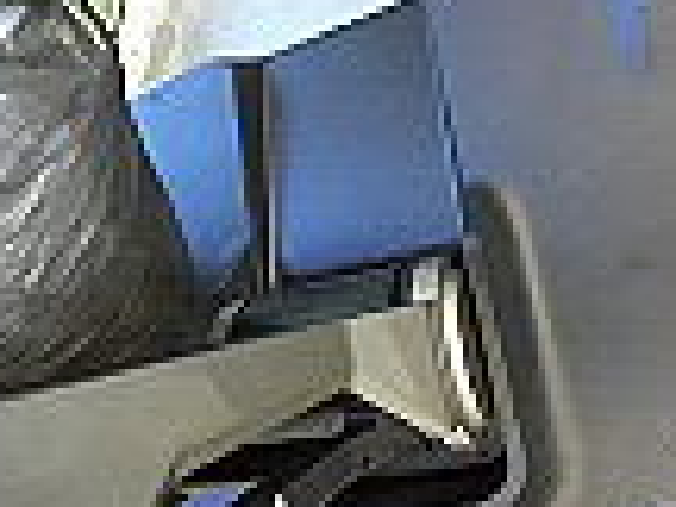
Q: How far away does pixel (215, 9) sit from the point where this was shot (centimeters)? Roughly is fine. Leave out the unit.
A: 102
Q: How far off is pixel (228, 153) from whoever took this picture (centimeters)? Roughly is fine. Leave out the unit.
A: 54
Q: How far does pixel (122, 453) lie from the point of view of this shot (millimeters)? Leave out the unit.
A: 165
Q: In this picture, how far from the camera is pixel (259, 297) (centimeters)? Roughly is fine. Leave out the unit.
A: 41
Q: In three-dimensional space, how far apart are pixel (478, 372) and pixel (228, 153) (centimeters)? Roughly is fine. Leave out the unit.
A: 32
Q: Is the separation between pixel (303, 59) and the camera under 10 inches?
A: no
